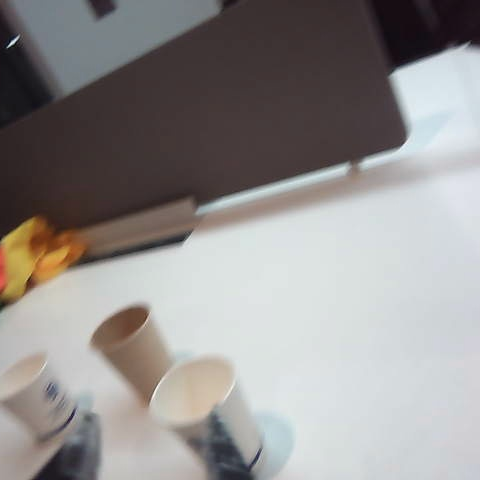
Q: How far does the white cup at pixel (197, 395) sit from the gripper fingertips in cm?
A: I estimate 30.6 centimetres.
